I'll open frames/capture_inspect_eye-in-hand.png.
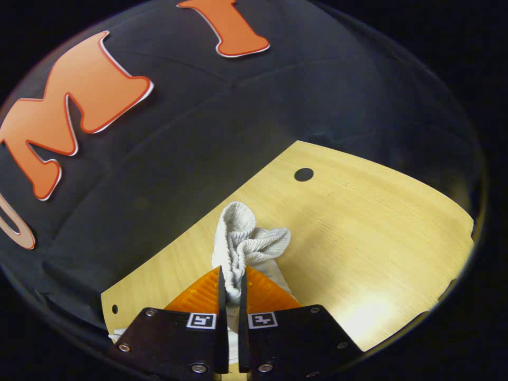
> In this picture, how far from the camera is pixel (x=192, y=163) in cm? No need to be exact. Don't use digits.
Thirty-nine centimetres.
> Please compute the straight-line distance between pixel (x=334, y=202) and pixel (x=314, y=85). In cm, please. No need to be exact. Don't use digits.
Forty-five centimetres.
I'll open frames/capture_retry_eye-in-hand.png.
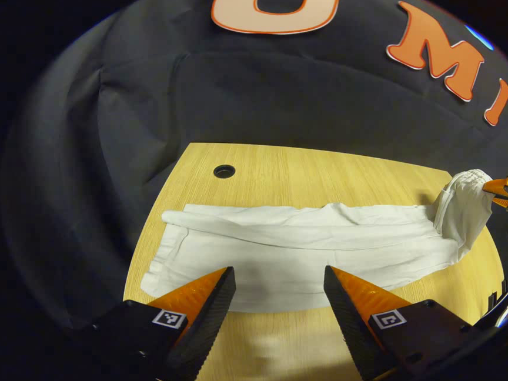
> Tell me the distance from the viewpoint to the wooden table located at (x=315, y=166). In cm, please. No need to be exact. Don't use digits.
Fifty-five centimetres.
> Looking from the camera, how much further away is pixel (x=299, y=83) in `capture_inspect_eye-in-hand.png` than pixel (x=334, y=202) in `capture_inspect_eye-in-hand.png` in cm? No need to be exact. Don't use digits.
Nine centimetres.
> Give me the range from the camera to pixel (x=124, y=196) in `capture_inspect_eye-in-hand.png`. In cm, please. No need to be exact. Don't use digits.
Thirty-two centimetres.
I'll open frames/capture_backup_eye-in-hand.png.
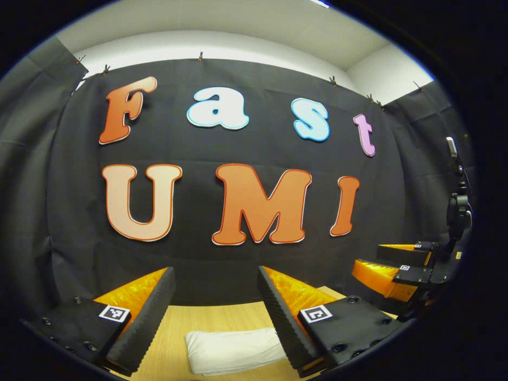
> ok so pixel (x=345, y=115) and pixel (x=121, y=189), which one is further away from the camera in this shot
Pixel (x=345, y=115).
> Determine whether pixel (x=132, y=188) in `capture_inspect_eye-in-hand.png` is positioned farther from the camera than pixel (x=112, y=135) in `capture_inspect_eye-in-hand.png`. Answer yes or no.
Yes.
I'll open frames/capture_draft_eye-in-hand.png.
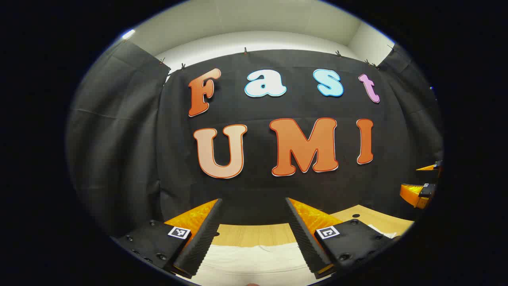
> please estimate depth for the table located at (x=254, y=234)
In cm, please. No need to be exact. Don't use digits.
Fifty-five centimetres.
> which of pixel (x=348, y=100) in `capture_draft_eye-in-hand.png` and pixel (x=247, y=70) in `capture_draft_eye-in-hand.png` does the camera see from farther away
Pixel (x=247, y=70) in `capture_draft_eye-in-hand.png`.
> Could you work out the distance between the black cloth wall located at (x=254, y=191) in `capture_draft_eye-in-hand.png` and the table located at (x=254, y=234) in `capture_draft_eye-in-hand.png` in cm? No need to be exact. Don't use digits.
Thirty-one centimetres.
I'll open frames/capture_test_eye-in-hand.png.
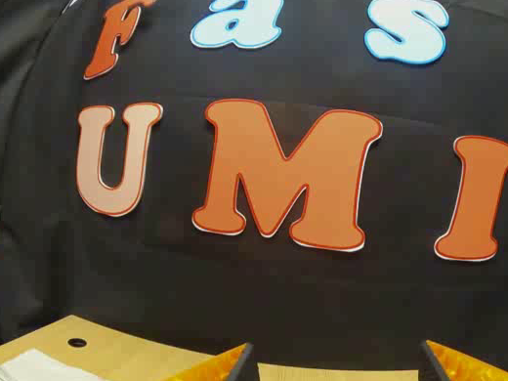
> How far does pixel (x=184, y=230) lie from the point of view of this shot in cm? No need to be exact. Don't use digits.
Sixty-five centimetres.
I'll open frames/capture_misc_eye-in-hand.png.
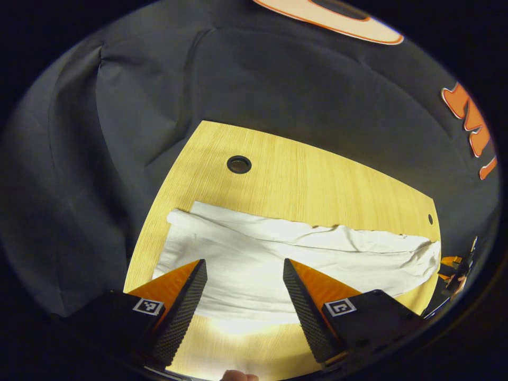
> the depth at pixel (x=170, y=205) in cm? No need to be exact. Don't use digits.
Thirty-one centimetres.
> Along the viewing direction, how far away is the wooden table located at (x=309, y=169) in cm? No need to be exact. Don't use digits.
Forty-five centimetres.
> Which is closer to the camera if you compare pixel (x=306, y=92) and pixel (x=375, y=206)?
Pixel (x=306, y=92).
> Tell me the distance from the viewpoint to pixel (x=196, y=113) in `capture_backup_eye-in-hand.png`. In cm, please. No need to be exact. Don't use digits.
Fifty-eight centimetres.
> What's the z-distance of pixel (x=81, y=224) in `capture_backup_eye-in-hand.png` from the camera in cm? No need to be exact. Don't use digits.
Forty-one centimetres.
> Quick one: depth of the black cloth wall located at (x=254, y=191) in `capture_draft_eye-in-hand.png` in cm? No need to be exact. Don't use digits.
Seventy centimetres.
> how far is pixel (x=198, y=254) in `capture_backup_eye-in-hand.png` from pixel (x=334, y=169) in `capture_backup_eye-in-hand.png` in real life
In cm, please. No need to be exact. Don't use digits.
Seventy-four centimetres.
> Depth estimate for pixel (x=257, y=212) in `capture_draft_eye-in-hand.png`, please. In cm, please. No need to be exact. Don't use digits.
Seventy centimetres.
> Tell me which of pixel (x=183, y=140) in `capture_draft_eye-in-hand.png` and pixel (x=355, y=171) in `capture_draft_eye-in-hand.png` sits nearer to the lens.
Pixel (x=355, y=171) in `capture_draft_eye-in-hand.png`.
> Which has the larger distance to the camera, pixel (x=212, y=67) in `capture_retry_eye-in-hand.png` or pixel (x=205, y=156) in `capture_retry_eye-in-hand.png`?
Pixel (x=205, y=156) in `capture_retry_eye-in-hand.png`.
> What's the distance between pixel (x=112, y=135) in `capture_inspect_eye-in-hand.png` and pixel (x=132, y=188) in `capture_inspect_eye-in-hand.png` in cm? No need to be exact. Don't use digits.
Fifteen centimetres.
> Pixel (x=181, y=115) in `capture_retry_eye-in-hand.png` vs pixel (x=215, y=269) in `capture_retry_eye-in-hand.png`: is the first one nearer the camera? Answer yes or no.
No.
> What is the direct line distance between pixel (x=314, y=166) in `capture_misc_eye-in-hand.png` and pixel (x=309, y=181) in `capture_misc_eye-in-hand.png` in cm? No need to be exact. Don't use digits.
Seven centimetres.
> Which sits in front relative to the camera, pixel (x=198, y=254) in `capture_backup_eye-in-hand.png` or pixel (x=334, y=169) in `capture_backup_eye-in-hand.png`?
Pixel (x=198, y=254) in `capture_backup_eye-in-hand.png`.
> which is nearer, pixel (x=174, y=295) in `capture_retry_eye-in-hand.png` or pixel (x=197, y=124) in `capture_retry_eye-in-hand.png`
Pixel (x=174, y=295) in `capture_retry_eye-in-hand.png`.
